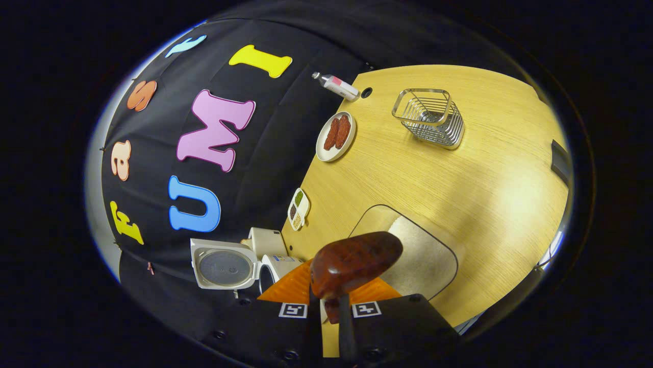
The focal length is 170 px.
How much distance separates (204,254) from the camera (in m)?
0.37

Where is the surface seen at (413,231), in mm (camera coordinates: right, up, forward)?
(160, -91, 262)

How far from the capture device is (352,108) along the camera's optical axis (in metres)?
0.54

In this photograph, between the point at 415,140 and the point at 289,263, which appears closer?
the point at 415,140

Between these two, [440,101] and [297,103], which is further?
[297,103]

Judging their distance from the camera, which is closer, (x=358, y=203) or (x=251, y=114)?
(x=358, y=203)

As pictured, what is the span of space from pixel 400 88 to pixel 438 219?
0.41 metres

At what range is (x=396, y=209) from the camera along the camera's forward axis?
0.32 metres

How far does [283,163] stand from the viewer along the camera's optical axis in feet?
2.46

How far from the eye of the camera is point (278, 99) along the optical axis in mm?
625

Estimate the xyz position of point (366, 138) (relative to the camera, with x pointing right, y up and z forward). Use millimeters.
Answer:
(114, 161, 443)

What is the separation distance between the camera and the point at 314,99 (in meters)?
0.69

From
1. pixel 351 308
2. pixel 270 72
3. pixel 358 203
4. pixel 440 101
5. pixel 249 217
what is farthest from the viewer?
pixel 249 217

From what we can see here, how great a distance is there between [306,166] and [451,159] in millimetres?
664

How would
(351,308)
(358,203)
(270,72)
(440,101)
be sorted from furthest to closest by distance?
(270,72), (358,203), (440,101), (351,308)

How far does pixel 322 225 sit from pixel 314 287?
43.9 centimetres

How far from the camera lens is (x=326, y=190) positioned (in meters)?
0.55

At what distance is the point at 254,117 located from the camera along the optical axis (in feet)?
2.01

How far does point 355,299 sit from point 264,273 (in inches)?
20.31

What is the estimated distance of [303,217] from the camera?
596mm

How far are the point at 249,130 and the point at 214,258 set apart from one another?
60.3cm

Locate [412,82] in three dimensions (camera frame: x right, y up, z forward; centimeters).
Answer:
(24.0, 33.6, 31.8)

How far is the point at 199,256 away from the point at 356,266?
559mm
